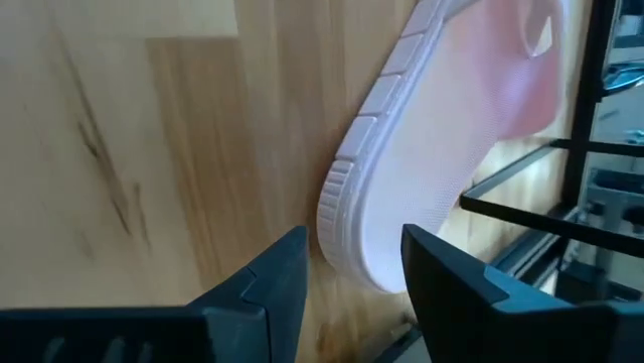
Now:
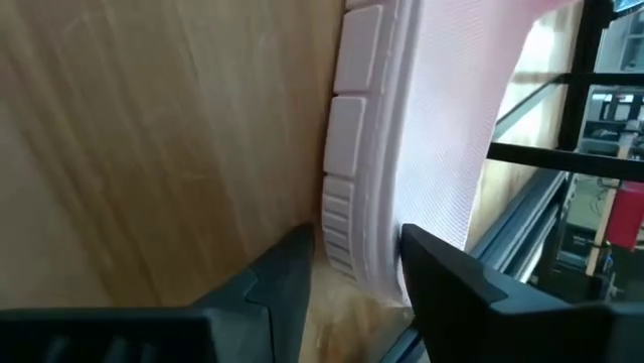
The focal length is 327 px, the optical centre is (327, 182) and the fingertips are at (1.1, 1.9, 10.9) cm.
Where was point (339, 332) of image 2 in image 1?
[334, 332]
